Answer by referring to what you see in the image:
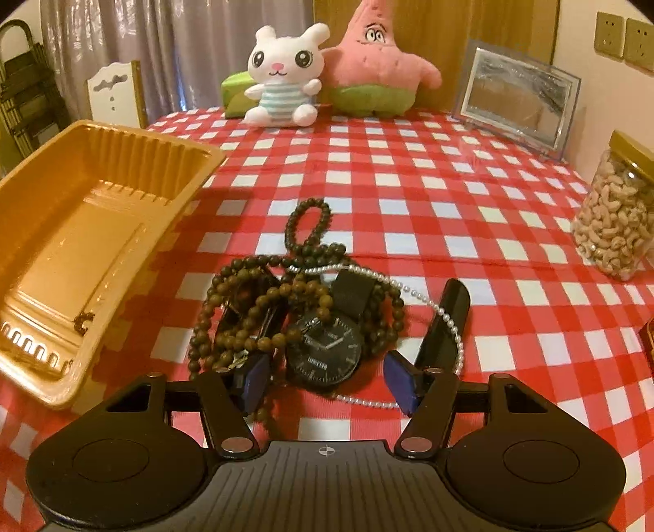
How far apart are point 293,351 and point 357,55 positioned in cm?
46.2

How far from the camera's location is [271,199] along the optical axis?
0.304m

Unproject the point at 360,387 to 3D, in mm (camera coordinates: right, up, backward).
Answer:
(19, -59, -167)

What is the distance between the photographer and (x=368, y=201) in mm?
295

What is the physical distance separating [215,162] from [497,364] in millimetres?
286

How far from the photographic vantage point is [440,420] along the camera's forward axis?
6.5cm

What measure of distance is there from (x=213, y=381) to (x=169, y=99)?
1.709 meters

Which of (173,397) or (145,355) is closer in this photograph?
(173,397)

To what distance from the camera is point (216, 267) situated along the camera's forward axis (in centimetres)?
23.9

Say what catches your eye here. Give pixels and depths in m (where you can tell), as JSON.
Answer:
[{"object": "pink starfish toy", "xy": [378, 61], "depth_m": 0.385}, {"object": "green tissue pack", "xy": [237, 94], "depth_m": 0.450}, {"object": "pearl chain", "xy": [450, 323]}, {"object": "watch", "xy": [325, 354], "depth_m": 0.158}, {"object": "white rabbit toy", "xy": [284, 78], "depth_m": 0.383}, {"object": "red-checked cloth", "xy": [409, 197], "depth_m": 0.302}]

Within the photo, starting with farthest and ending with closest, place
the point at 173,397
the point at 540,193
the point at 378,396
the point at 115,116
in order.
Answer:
the point at 115,116 > the point at 540,193 > the point at 378,396 > the point at 173,397

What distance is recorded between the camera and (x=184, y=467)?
46mm

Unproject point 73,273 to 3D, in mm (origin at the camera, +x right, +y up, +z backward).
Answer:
(-222, 8, -200)

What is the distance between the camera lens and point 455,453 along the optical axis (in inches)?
2.04

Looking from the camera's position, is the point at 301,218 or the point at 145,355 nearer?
the point at 145,355

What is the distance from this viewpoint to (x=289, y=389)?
166 mm

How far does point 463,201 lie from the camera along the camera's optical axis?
0.298m

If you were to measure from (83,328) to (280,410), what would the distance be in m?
0.165
